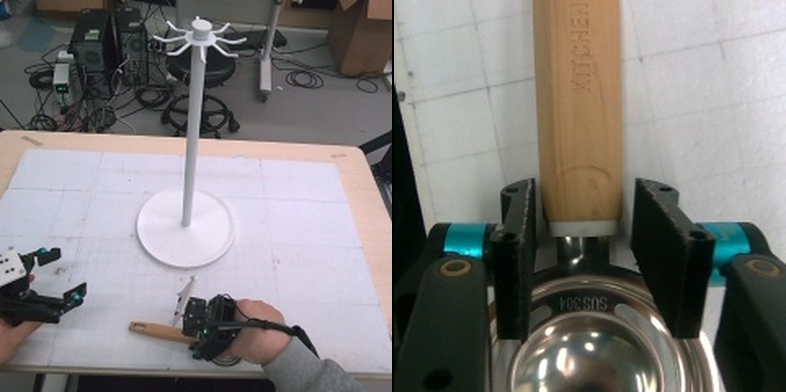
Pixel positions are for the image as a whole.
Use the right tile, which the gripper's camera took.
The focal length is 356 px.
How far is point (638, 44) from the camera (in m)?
0.108
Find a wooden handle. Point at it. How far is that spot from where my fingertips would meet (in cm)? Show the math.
Where the fingertips would meet: pixel (576, 216), depth ≈ 11.2 cm
Wooden handle: pixel (579, 98), depth ≈ 8.8 cm
Forward = object depth - fingertip depth = 8.8 - 11.2 = -2.4 cm
Right of the fingertips ≈ -0.1 cm
Down from the fingertips ≈ -3.0 cm
Straight-line distance = √(forward² + right² + down²) = √((-2.4)² + (-0.1)² + (-3.0)²) = 3.8 cm
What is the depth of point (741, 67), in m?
0.108
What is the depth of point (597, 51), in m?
0.088
